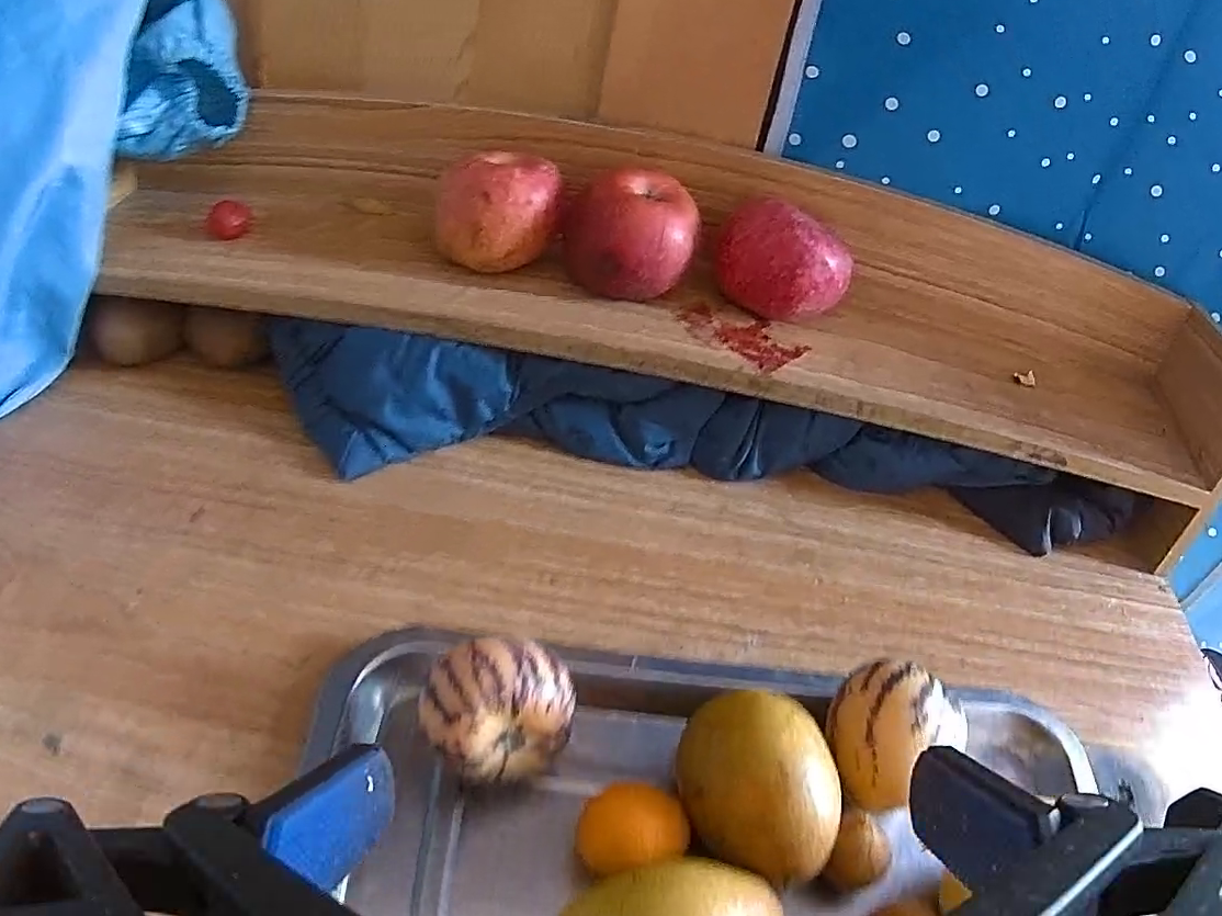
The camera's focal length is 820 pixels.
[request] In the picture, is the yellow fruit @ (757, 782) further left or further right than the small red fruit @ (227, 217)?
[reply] Right.
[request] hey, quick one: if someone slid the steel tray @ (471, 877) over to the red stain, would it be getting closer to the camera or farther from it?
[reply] Farther.
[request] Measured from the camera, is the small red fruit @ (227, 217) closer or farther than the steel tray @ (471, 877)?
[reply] Farther.
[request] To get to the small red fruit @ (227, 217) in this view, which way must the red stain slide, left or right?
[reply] Left.
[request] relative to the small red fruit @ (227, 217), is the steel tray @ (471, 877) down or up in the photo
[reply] Down.
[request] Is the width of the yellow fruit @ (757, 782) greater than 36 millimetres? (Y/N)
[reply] Y.
